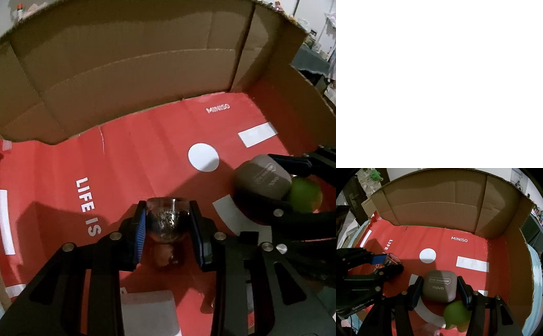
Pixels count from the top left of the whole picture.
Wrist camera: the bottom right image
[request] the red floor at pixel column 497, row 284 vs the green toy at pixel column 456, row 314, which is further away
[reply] red floor
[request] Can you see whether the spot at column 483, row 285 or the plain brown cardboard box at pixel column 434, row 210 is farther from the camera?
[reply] plain brown cardboard box at pixel column 434, row 210
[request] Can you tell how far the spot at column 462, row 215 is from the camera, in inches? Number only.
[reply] 5.2
